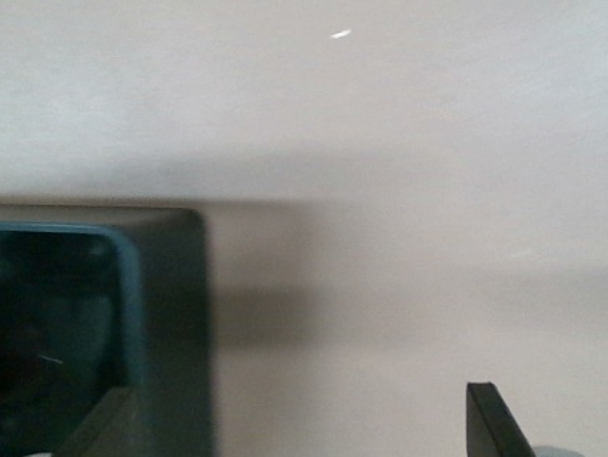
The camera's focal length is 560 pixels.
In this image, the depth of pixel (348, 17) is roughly twenty-eight centimetres.
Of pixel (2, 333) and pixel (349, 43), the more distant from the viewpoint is pixel (2, 333).
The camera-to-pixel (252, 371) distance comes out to thirty-four centimetres.
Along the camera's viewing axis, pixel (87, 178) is thirty-three centimetres out.
